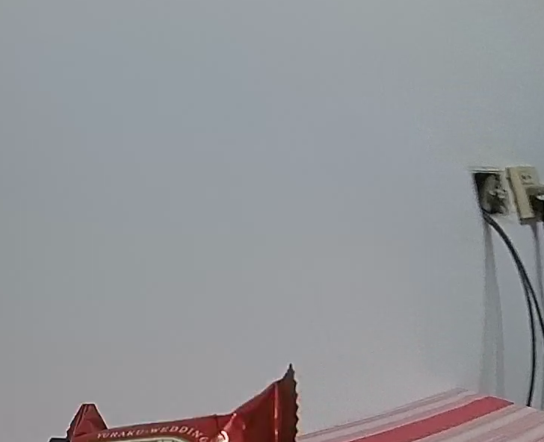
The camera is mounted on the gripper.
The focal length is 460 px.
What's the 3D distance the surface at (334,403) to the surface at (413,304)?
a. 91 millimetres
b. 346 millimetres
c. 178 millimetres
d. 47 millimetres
c. 178 millimetres
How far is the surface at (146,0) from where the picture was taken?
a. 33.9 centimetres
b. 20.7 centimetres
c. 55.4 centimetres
c. 55.4 centimetres
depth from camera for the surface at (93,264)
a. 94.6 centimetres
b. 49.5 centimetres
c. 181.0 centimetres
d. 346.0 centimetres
b. 49.5 centimetres
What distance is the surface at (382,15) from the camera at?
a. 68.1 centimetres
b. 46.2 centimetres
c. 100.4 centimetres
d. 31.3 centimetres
a. 68.1 centimetres
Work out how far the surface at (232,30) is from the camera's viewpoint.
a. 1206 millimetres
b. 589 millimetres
b. 589 millimetres
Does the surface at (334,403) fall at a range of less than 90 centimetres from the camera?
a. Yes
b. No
a. Yes
